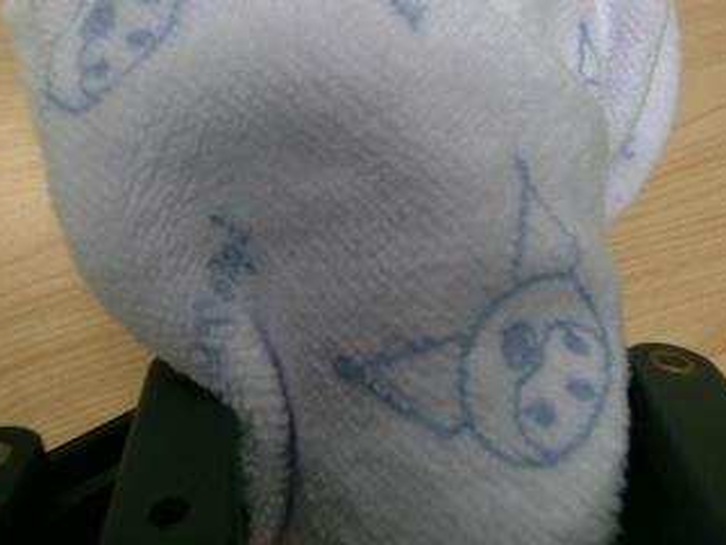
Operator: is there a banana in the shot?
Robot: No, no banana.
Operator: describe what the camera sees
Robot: A pale fuzzy cloth with blue cartoon face prints sits between black gripper fingers, over a light wood-grain surface.
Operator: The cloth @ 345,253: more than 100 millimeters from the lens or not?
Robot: nope
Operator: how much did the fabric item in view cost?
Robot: Can't tell from the photo.
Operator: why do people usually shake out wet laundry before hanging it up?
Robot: It loosens wrinkles and helps the laundry dry more evenly.
